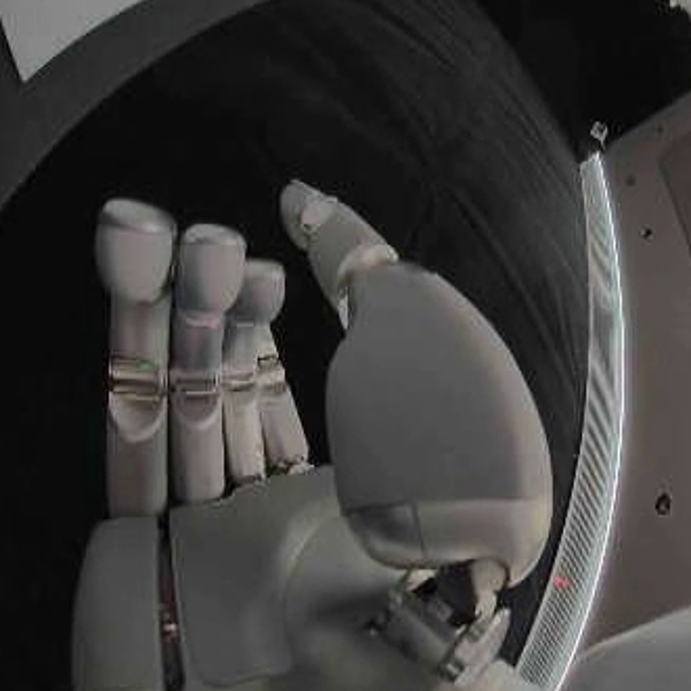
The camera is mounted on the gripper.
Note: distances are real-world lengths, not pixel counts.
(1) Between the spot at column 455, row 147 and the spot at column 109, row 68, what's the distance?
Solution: about 118.1 cm
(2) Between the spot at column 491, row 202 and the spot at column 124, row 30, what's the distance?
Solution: about 131.5 cm
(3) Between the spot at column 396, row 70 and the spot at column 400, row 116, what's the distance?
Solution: about 20.4 cm
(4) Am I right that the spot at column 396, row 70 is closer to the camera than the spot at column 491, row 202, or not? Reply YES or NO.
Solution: YES
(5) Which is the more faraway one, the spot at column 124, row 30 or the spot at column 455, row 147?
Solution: the spot at column 455, row 147
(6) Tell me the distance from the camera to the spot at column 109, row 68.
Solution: about 12.5 cm
